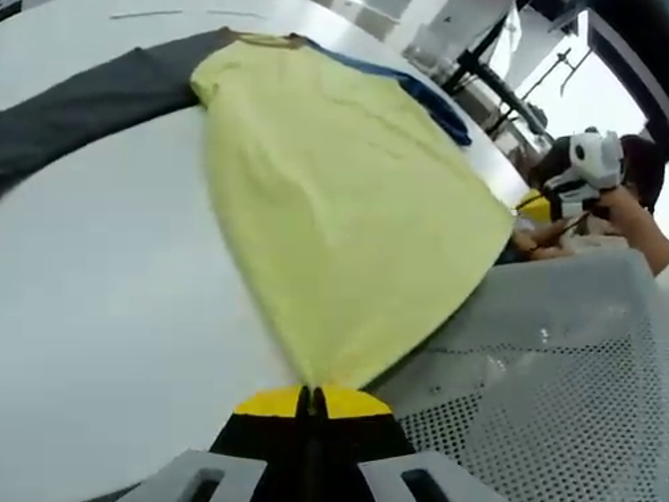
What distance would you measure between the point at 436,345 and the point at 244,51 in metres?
0.35

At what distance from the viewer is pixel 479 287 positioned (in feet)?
0.68

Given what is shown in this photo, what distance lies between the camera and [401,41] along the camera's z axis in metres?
3.02

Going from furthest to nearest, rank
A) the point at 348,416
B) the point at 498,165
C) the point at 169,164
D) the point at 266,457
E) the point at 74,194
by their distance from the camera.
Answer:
the point at 498,165, the point at 169,164, the point at 74,194, the point at 348,416, the point at 266,457

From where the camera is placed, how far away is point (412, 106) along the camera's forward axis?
0.35m

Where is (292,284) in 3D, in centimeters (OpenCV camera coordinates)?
(-2.1, 1.7, 13.9)

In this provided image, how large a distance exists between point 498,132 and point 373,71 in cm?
166.6

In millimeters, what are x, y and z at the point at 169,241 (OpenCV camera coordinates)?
(-81, -6, 121)

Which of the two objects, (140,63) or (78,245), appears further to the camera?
(140,63)

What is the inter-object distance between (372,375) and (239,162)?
14.3 centimetres

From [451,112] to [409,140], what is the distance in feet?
0.69

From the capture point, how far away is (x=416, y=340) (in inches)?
5.99

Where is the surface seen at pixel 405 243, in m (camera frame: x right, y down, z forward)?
(0.050, -0.005, 0.194)

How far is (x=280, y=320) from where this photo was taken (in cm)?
12.8

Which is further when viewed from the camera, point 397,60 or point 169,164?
point 397,60

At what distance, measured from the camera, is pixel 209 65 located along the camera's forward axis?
0.21 metres

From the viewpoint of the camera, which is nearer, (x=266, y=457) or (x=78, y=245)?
(x=266, y=457)

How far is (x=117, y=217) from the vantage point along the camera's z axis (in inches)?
4.41

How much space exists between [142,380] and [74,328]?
40 mm

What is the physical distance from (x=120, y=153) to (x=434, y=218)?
24.2cm

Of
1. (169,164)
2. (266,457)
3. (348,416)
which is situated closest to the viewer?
(266,457)

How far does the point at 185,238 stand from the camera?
125mm

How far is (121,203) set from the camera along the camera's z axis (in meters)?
0.12
